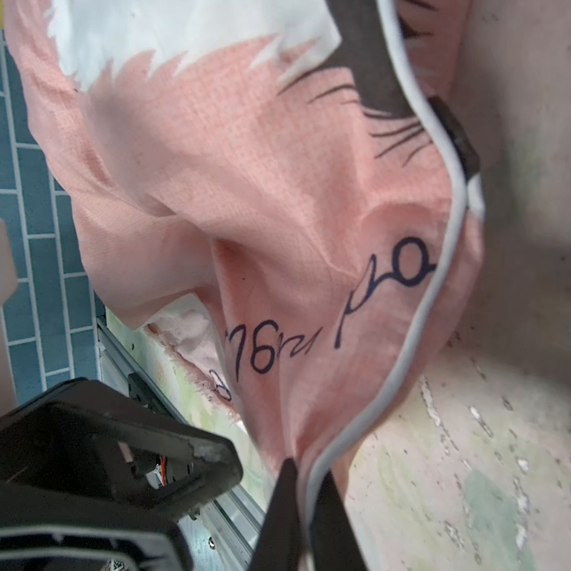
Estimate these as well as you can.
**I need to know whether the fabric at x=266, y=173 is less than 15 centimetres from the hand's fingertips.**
Yes.

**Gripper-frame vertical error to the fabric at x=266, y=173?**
Up by 6.4 centimetres.

